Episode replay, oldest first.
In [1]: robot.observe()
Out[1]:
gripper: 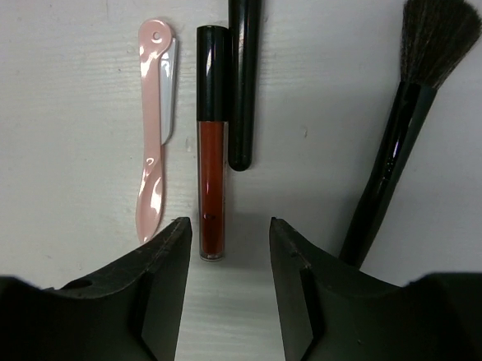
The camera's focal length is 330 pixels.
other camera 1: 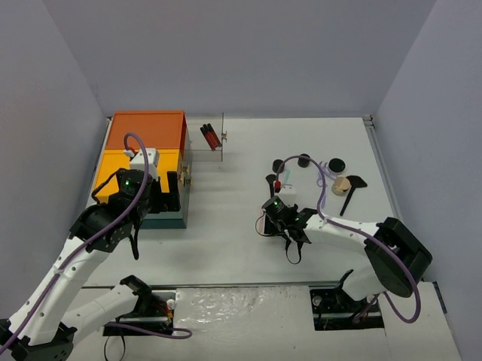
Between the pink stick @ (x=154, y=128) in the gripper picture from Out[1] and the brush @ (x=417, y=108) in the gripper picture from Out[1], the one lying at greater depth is the pink stick.
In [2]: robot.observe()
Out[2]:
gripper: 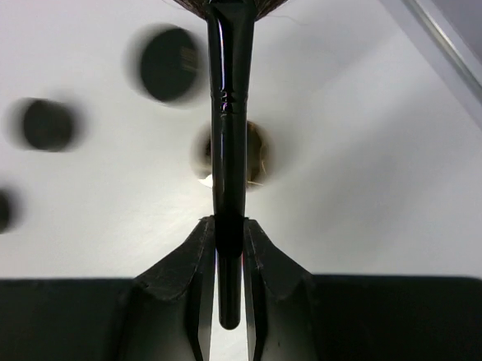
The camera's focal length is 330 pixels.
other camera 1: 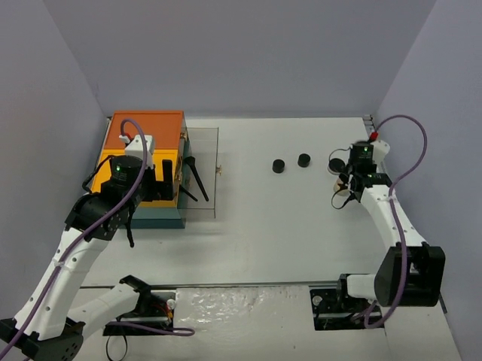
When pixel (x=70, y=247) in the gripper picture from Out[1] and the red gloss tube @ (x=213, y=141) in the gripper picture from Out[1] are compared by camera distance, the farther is pixel (x=70, y=247) in the gripper picture from Out[1].
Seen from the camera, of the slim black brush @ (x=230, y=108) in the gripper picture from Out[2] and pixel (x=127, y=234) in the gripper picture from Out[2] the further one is pixel (x=127, y=234) in the gripper picture from Out[2].
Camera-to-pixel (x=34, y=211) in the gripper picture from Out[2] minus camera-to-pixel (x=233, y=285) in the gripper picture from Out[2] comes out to 17.1 centimetres.
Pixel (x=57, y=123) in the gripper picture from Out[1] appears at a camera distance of 15.9 centimetres.
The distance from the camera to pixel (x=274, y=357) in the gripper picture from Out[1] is 17.6 centimetres.
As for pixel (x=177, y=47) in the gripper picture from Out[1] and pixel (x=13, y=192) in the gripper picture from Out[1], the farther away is pixel (x=13, y=192) in the gripper picture from Out[1].
